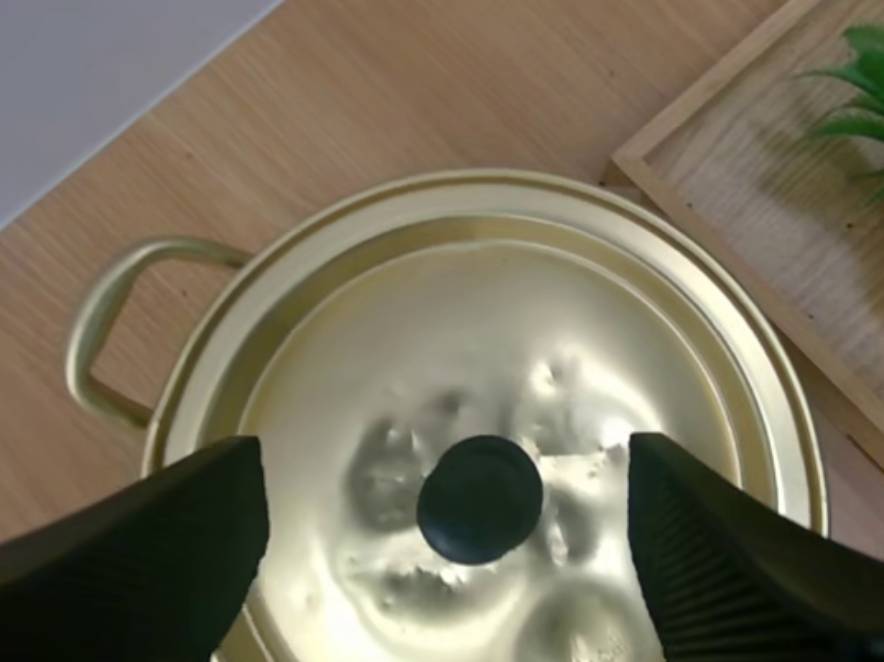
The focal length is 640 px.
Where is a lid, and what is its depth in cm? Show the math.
Pixel: (517, 320)
Opposite edges: (147, 433), (814, 433)
Apparent span = 814 - 147 = 667 px
Physical span ≈ 16.7 cm
Depth = focal length × physical span / apparent span = 640 × 16.7 / 667 = 16.0 cm
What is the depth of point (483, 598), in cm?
15.4
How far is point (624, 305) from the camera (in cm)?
17.1
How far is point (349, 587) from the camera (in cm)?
15.7
